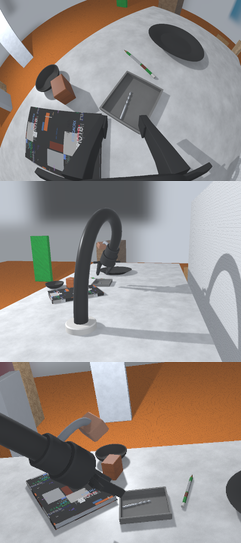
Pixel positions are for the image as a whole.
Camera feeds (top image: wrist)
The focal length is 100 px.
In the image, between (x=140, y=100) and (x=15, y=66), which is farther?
(x=15, y=66)

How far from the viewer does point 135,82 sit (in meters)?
0.220

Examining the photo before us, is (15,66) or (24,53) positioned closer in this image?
(24,53)

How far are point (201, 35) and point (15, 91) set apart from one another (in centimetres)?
238.4

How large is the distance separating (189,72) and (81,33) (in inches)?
70.68

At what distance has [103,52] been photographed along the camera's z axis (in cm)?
27.3

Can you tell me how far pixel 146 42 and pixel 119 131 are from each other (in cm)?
27.7

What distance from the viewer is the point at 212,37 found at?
0.341m

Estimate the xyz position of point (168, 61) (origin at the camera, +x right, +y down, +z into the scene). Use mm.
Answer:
(137, -83, 250)

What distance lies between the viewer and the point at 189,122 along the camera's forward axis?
17.4 cm

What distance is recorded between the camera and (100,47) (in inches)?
11.20

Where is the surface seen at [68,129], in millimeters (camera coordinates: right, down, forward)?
(-105, 78, 170)

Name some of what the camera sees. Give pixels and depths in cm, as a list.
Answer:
- bowl [46,77]: 24.2 cm
- book [58,138]: 16.0 cm
- plate [177,42]: 28.6 cm
- pencil [141,64]: 23.8 cm
- block [62,90]: 17.0 cm
- tray [136,100]: 20.1 cm

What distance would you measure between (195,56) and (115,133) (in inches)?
12.84

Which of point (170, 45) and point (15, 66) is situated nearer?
point (170, 45)

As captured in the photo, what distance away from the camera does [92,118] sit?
17.8cm

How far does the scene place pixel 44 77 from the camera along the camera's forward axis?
0.240m

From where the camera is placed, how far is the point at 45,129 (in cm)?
16.8
